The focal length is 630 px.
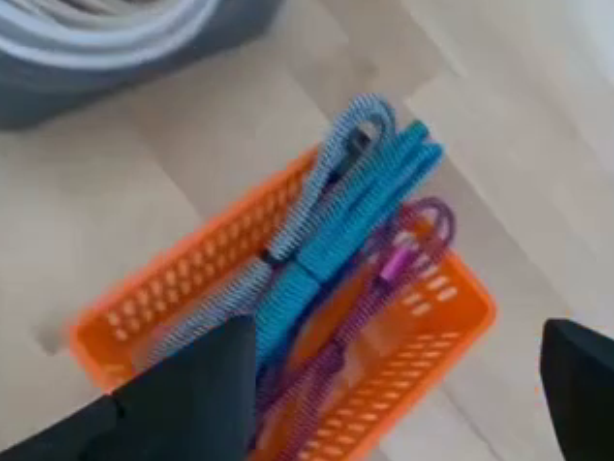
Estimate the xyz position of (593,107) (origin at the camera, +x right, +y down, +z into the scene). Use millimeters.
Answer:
(193, -83, 412)

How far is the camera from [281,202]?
0.961 feet

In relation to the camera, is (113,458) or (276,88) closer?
(113,458)

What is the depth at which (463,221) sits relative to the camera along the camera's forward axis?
362 millimetres

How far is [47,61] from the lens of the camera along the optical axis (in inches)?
9.88

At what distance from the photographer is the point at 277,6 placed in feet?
1.16

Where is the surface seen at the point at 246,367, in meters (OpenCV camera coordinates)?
(-0.009, 0.021, 0.098)

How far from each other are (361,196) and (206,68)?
0.14 metres

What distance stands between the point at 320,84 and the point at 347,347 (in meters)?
0.15

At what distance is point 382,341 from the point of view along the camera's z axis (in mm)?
325

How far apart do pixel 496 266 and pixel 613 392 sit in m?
0.28

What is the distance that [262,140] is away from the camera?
34.8 cm

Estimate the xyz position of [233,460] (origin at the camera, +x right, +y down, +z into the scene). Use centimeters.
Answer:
(-1.1, 3.4, 9.3)

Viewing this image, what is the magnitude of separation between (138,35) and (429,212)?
0.15 metres

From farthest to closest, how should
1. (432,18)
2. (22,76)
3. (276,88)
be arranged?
(432,18) > (276,88) > (22,76)

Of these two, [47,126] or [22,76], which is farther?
[47,126]

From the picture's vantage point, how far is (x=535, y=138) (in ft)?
1.29

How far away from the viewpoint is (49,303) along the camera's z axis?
0.30 metres

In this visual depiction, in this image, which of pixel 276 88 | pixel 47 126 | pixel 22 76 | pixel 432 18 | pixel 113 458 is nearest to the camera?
pixel 113 458

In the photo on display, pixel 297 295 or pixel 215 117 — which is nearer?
pixel 297 295

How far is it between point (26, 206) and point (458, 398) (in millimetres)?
236

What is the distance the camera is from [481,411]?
12.93 inches

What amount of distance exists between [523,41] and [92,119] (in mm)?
278
